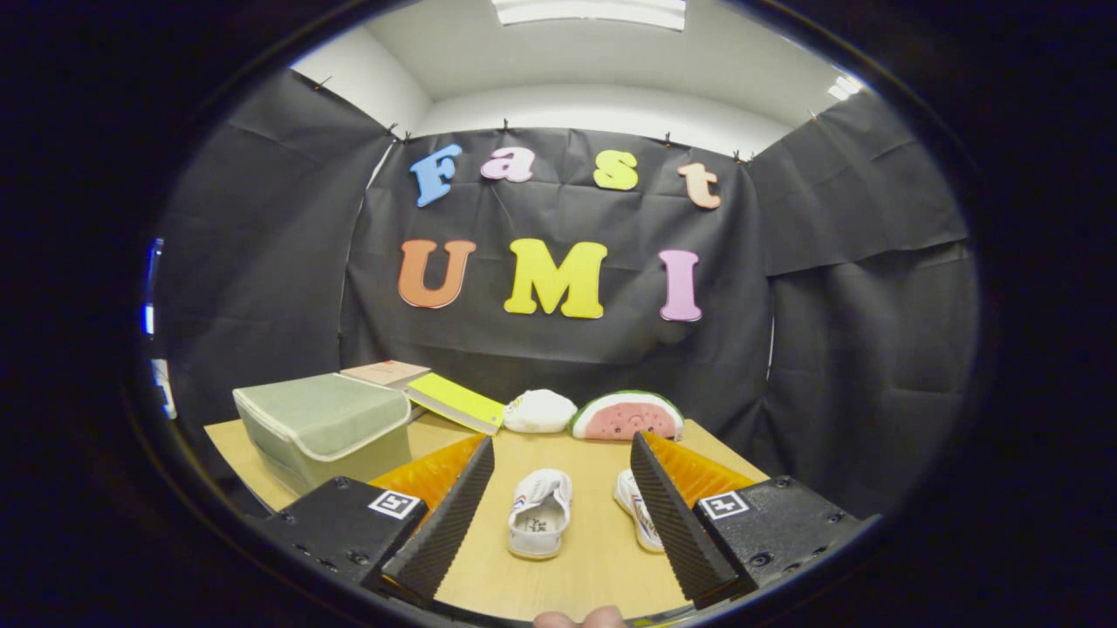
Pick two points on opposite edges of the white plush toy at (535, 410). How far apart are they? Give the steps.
Physical span ≈ 18.8 cm
Endpoints: (503, 410), (576, 410)
Span in pixels = 576 - 503 = 73 px
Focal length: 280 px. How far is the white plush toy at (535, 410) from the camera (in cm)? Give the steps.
Depth = focal length × physical span / span in pixels = 280 × 18.8 / 73 = 72.1 cm
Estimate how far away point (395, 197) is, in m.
0.986
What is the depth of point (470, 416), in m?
0.624
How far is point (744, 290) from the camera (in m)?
0.990
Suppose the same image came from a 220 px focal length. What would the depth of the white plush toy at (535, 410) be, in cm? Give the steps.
Depth = focal length × physical span / span in pixels = 220 × 18.8 / 73 = 56.7 cm
